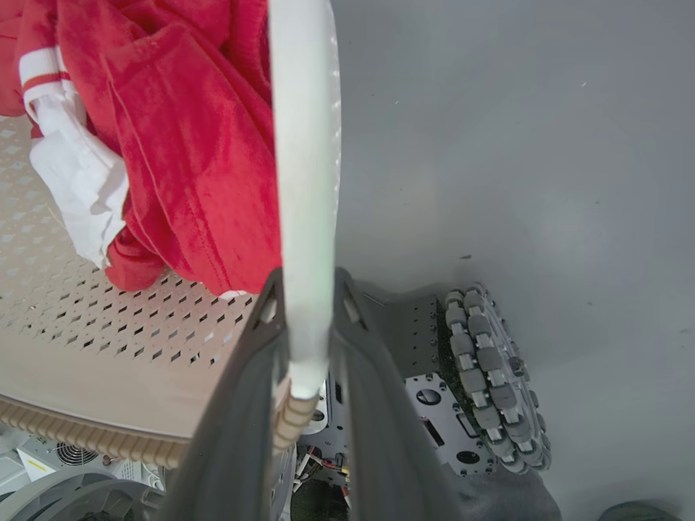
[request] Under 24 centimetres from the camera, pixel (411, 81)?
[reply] no
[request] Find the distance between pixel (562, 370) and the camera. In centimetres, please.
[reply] 50
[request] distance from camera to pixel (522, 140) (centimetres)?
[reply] 38
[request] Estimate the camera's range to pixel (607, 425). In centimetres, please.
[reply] 53
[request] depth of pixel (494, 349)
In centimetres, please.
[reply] 34
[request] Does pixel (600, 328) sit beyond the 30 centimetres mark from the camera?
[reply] yes
